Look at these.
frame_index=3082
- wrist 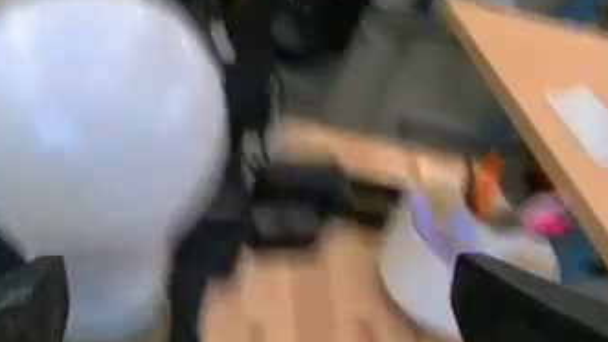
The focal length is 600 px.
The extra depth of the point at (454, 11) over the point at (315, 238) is 99.4cm.
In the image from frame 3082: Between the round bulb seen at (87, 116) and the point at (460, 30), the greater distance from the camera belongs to the point at (460, 30).
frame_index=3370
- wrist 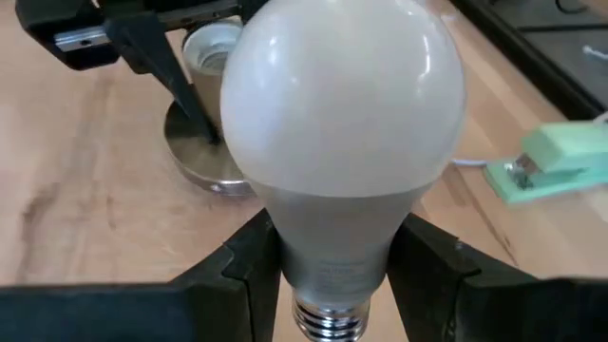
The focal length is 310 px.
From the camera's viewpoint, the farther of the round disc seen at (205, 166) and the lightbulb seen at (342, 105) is the round disc.
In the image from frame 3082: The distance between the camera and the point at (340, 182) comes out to 23.2cm.
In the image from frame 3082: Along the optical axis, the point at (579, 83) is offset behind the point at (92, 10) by 98.6cm.
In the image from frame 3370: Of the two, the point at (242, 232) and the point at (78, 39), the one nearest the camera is the point at (242, 232).
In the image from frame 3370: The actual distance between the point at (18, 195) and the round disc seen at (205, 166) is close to 13.3cm.
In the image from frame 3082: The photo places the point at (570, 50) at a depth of 123.9cm.
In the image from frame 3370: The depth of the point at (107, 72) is 30.0cm.
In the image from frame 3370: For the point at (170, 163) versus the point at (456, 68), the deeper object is the point at (170, 163).
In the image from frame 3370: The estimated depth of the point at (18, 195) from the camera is 21.1cm.
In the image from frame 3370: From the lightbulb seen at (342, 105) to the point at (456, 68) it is 2.4cm.
